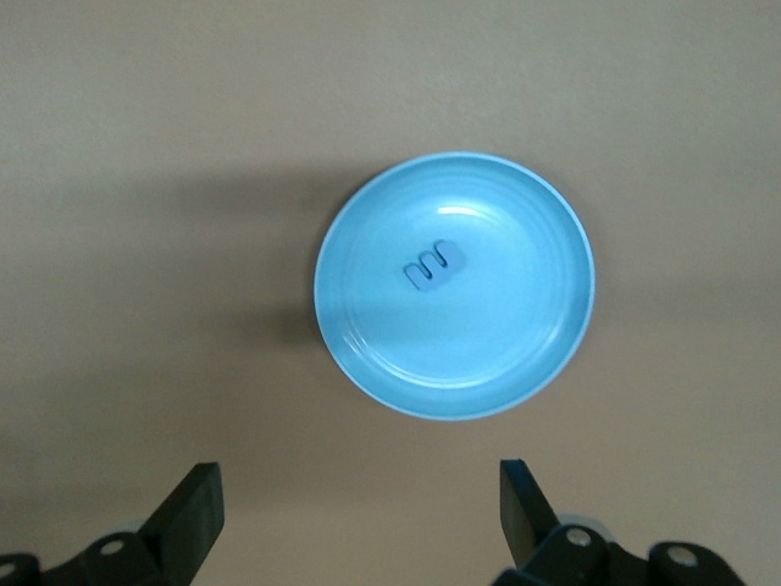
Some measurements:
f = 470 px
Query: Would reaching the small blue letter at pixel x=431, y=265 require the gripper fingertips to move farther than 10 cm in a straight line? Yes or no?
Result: yes
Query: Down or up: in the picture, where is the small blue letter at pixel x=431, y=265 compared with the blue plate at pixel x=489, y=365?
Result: up
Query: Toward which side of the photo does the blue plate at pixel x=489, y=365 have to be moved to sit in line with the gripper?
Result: left
